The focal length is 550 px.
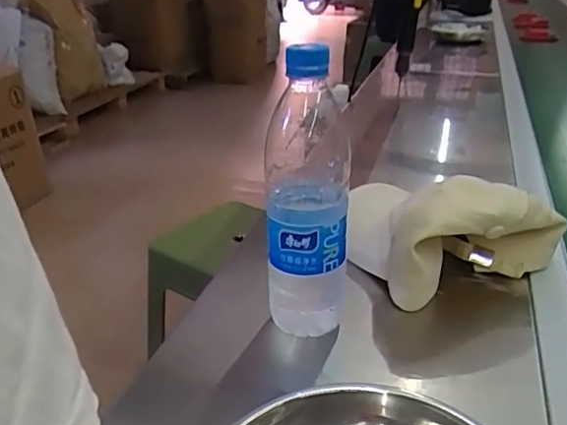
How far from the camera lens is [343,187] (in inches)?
16.73

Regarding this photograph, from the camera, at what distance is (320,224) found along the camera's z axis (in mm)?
405

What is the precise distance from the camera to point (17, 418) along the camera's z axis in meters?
0.178

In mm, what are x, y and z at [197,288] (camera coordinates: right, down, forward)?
(-170, 153, 1094)

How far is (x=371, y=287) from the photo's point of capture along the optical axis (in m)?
0.564

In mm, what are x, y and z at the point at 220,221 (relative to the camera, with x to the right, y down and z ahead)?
(-141, 23, 1249)

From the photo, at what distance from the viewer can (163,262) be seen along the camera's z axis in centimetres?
112.5

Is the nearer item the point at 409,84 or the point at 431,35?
the point at 431,35

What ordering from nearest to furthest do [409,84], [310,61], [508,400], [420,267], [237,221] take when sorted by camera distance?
[310,61] < [420,267] < [508,400] < [237,221] < [409,84]

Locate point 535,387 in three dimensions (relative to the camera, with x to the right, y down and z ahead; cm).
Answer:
(24.4, 16.9, 52.1)

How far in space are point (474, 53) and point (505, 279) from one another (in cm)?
139.9

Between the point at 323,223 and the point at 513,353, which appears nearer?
the point at 323,223

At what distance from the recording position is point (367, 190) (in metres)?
0.637

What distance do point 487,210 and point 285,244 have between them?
180 millimetres

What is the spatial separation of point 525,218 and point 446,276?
10.7 cm

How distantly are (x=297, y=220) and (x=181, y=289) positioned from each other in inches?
29.63

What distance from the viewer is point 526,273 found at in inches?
21.09

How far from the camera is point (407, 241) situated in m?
0.460

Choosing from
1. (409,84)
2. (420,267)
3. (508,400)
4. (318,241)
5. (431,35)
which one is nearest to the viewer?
(318,241)

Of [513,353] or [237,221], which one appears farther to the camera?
[237,221]

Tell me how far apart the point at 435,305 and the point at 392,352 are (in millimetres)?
67

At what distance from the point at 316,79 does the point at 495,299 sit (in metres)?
0.308

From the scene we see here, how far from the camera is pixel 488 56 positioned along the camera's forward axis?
5.635 feet
